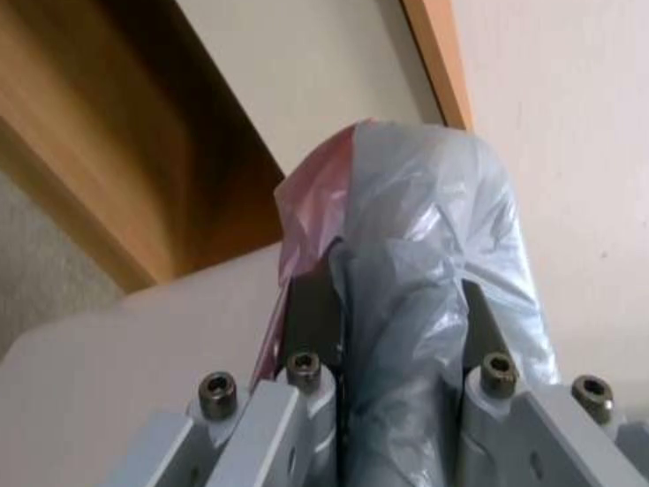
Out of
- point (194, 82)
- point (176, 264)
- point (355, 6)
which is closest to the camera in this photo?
point (355, 6)

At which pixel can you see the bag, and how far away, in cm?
(410, 238), 11.3 cm

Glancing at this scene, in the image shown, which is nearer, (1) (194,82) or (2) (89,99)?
(2) (89,99)

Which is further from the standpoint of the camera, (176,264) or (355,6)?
(176,264)

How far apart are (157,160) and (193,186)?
0.201ft

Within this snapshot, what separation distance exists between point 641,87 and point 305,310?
2.494 feet

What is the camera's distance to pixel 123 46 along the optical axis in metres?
0.563

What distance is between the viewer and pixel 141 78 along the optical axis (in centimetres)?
57.8

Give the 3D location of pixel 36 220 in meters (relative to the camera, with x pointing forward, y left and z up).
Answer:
(0.473, 0.305, 0.018)

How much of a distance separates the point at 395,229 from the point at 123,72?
21.03 inches

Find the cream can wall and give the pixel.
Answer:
[92,388]

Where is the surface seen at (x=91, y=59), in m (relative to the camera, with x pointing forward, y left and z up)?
(0.512, 0.266, 0.157)

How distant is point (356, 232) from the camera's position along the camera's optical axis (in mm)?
120

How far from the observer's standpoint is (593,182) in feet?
2.497

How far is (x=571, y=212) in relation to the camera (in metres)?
0.804

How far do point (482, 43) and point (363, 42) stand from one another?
1.359ft

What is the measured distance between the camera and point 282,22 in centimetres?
32.2

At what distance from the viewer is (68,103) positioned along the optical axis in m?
0.470

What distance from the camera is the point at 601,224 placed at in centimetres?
80.9
